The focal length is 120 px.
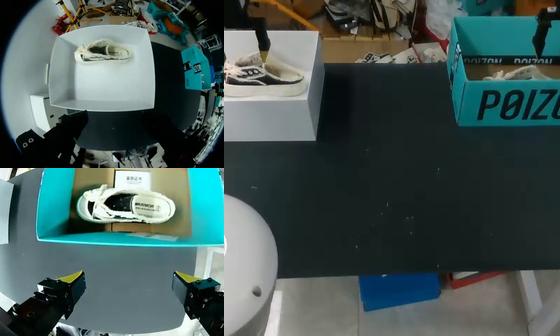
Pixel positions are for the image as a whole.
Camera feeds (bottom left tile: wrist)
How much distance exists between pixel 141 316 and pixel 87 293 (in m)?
0.211

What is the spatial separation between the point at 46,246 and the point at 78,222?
6.44 inches

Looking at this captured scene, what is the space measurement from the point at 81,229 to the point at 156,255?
23.9 centimetres

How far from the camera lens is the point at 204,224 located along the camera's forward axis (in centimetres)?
23.5

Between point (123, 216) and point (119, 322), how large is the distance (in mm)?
389

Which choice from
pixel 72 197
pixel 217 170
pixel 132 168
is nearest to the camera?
pixel 217 170

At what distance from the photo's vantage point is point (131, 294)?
0.379 m

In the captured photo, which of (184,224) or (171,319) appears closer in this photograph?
(184,224)

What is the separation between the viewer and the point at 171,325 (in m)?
0.388

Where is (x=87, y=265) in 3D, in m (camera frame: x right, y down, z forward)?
(-0.081, 0.045, 0.380)

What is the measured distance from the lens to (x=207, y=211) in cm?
21.4

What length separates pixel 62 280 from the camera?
100 mm

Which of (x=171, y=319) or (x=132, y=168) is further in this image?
(x=171, y=319)

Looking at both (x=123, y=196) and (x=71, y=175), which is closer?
(x=123, y=196)

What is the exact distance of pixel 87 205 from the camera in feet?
0.924

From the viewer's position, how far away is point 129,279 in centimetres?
36.9

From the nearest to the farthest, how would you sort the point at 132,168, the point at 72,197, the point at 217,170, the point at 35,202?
the point at 217,170
the point at 132,168
the point at 72,197
the point at 35,202

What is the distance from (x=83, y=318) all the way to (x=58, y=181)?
1.586 feet

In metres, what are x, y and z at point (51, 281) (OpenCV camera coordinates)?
(-0.051, 0.026, 0.090)

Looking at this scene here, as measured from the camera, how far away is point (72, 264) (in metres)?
0.387

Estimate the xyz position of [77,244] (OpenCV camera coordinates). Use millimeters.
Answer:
(-113, -21, 373)

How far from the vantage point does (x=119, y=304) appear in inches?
15.43

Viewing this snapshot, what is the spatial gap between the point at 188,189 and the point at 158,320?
0.490 m
